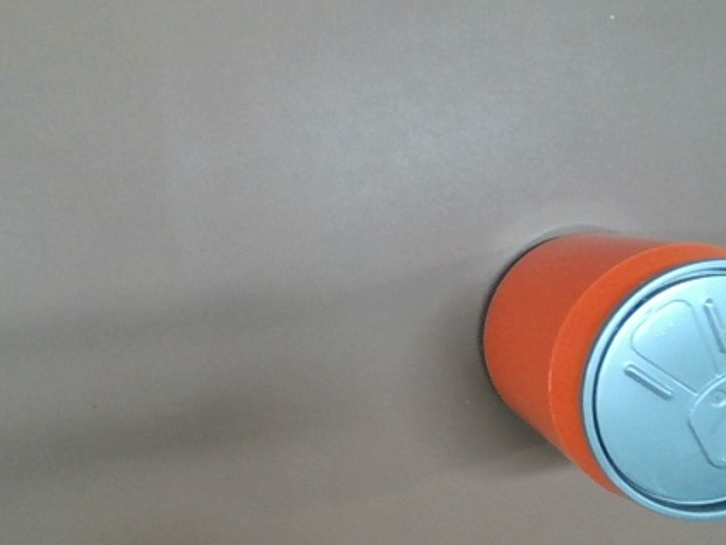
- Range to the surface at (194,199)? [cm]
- It's about 57.7cm away.
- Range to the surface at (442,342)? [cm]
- It's about 60.6cm away.
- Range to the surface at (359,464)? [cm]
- It's about 61.1cm away.
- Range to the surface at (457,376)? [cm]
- It's about 61.1cm away.
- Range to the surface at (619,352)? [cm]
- It's about 40.7cm away.
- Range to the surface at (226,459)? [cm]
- It's about 60.1cm away.
